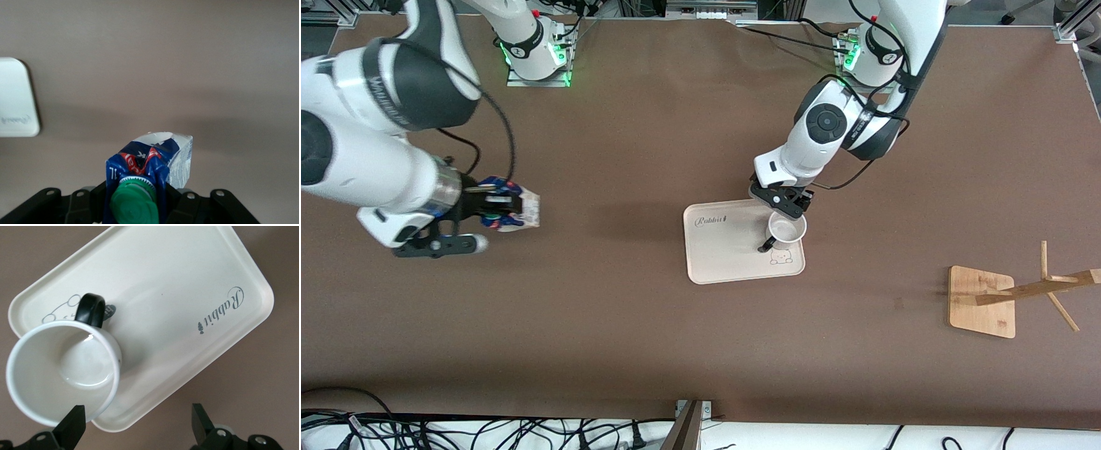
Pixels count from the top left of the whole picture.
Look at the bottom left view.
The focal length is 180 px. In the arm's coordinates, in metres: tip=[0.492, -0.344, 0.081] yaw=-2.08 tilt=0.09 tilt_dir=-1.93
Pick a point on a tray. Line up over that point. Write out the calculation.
Tray: at (186, 282)
Where the gripper would land: (138, 380)
Gap right in the image ≈ 0.070 m
Gap up in the image ≈ 0.134 m
Image right, in the arm's axes = (cos(yaw), sin(yaw)) = (cos(-2.08), sin(-2.08)) = (-0.487, -0.873)
Image up, in the arm's axes = (-sin(yaw), cos(yaw)) = (0.873, -0.487)
Move = gap right · image right + gap up · image up = 0.070 · (-0.487, -0.873) + 0.134 · (0.873, -0.487) = (0.083, -0.126) m
New position = tip + move = (0.492, -0.344) + (0.083, -0.126) = (0.575, -0.470) m
Length of the move = √(0.083² + (-0.126)²) = 0.151 m
Lined up before moving (within 0.02 m)? 0.151 ≥ 0.02, so no
